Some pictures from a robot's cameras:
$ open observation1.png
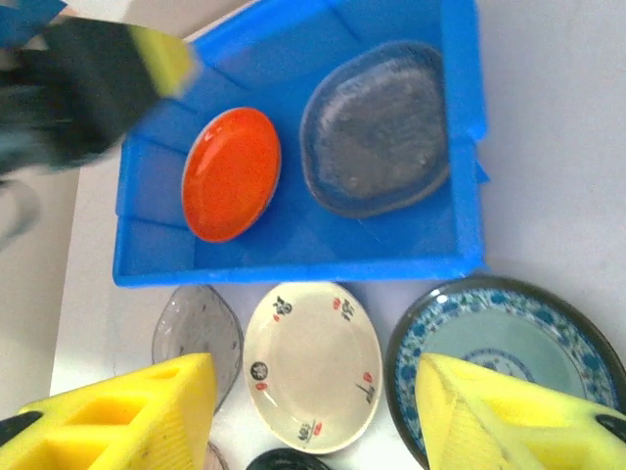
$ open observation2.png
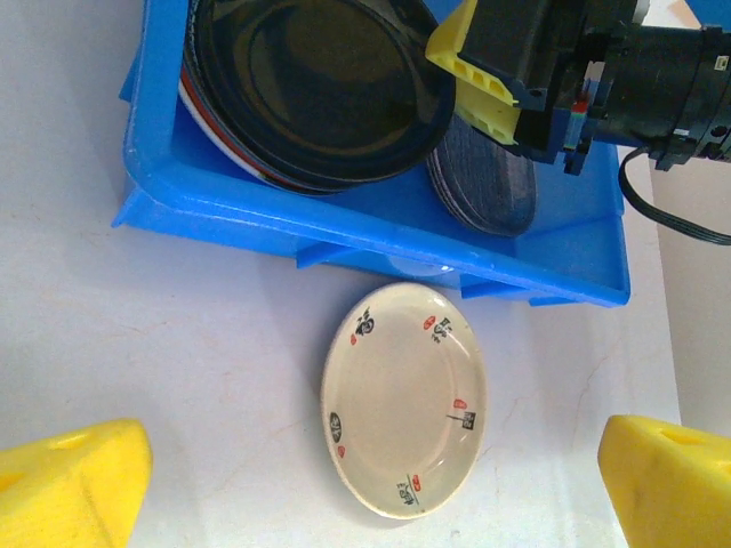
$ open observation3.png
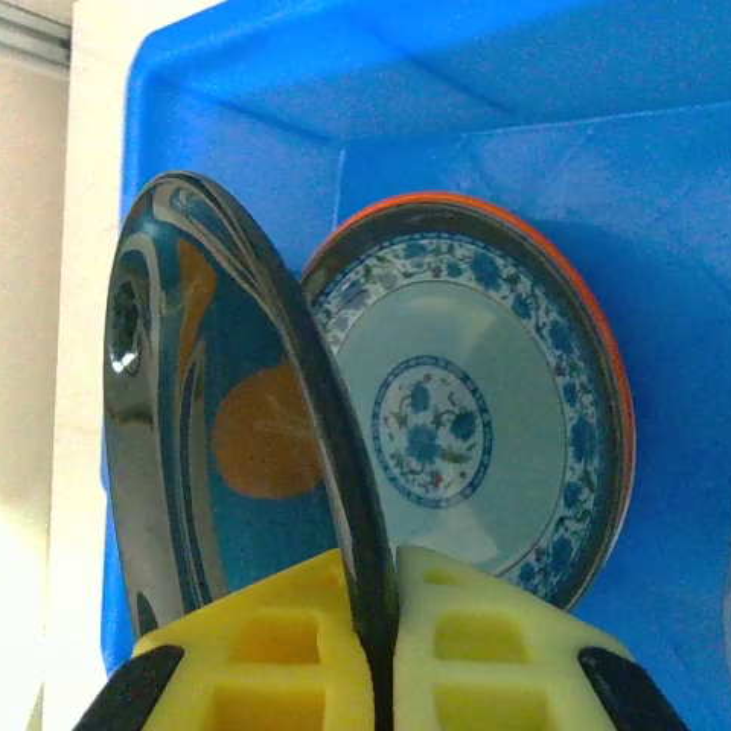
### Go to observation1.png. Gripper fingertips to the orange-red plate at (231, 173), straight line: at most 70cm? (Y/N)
Y

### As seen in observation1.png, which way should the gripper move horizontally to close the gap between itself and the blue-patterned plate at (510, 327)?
Right

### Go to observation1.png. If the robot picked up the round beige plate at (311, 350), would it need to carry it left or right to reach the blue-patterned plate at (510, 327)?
Right

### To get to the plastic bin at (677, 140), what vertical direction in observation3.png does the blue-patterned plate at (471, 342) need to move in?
Up

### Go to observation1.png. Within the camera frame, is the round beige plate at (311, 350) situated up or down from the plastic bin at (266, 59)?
Down

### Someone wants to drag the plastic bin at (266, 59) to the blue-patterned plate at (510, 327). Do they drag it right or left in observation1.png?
Right

